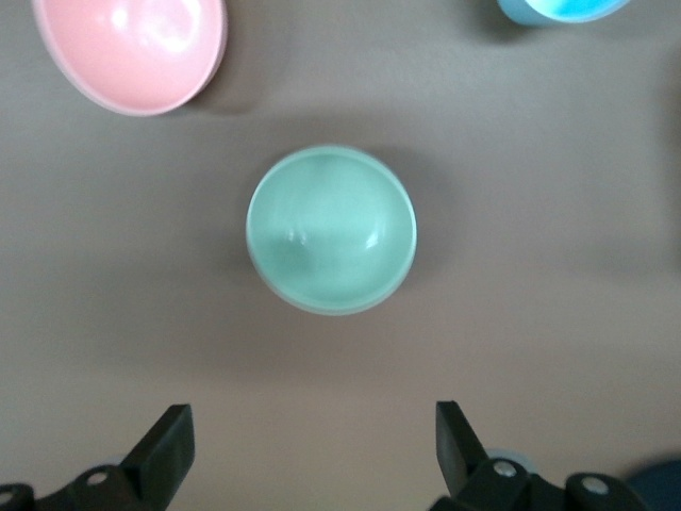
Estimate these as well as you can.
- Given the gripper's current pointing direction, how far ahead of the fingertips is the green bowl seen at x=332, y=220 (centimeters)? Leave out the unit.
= 21.7
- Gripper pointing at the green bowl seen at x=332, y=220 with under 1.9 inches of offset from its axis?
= Nope
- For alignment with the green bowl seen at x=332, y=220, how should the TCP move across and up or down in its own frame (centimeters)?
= right 0.3 and up 6.8
